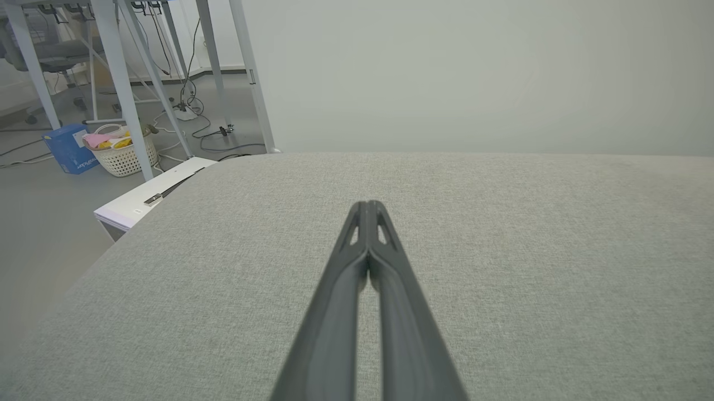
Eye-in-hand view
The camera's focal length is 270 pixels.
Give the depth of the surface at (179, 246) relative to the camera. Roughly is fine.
around 31 cm
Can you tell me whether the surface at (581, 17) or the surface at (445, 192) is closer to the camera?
the surface at (445, 192)
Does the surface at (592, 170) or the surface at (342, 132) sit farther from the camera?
the surface at (342, 132)
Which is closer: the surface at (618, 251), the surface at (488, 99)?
the surface at (618, 251)
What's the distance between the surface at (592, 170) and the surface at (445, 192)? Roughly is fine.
around 24 cm
